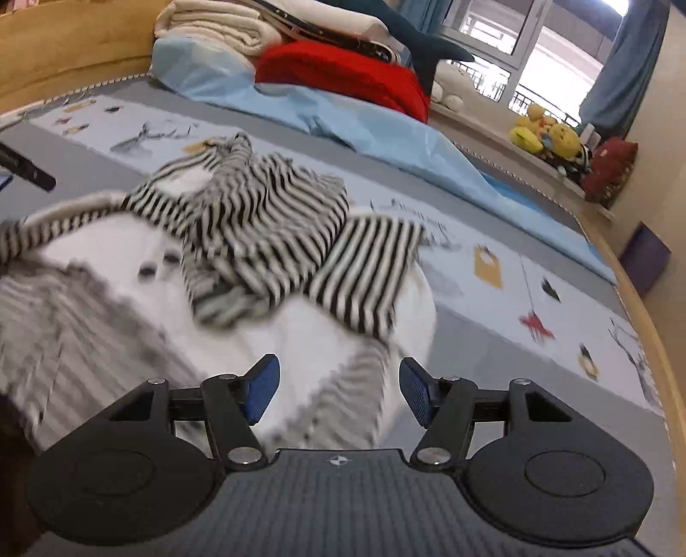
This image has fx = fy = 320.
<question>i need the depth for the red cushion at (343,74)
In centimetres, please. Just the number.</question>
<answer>80.8</answer>
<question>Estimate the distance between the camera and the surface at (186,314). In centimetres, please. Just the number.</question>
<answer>28.0</answer>
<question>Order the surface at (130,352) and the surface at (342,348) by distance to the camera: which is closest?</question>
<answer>surface at (130,352)</answer>
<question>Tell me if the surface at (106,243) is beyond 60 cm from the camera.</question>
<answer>no</answer>
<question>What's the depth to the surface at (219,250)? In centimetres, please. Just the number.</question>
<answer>31.7</answer>
